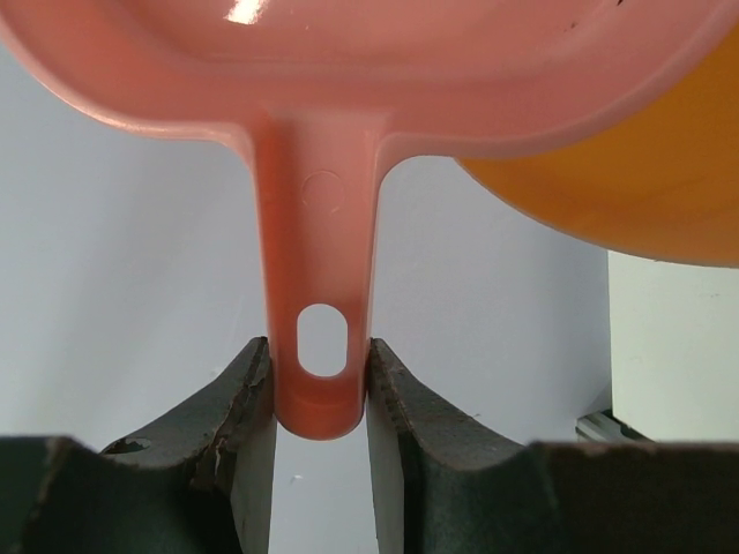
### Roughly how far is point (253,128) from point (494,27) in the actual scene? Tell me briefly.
About 5.8 centimeters apart.

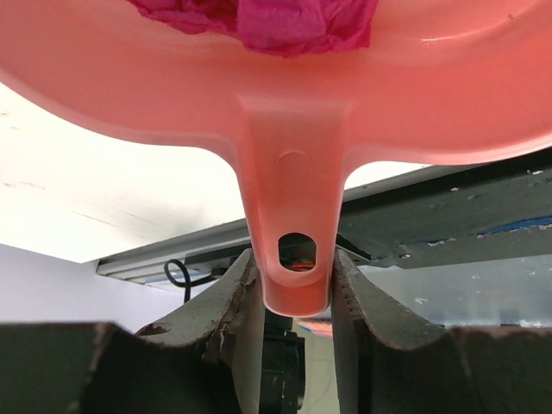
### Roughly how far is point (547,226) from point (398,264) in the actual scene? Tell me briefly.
About 13.1 centimeters apart.

